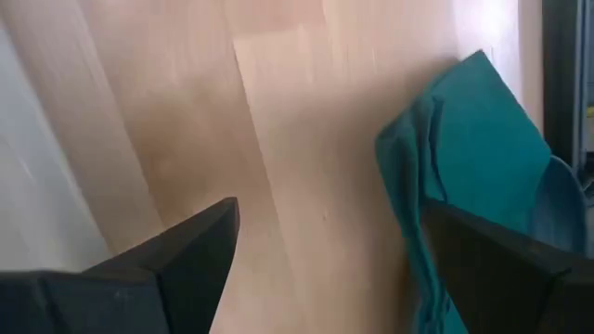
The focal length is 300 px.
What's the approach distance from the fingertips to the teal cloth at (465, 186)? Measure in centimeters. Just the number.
5.6

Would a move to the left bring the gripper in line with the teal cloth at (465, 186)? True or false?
False

